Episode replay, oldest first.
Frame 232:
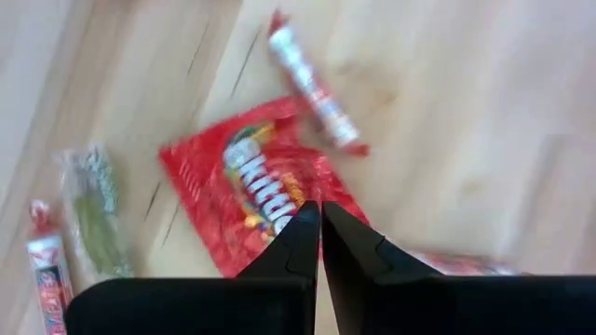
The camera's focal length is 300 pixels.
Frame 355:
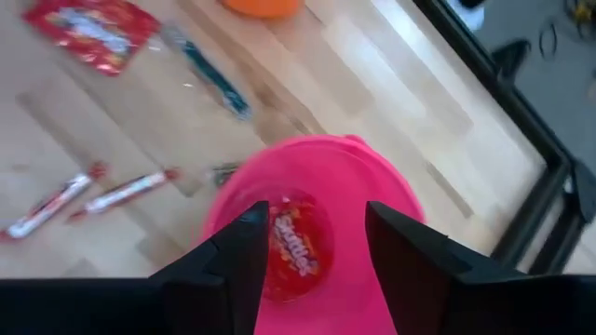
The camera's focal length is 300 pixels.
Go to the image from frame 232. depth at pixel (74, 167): 14 cm
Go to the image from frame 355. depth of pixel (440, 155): 35 cm
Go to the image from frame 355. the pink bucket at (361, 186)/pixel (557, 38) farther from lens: pixel (557, 38)
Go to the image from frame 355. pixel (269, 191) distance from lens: 28 cm
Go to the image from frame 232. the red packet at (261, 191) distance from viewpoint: 14 cm
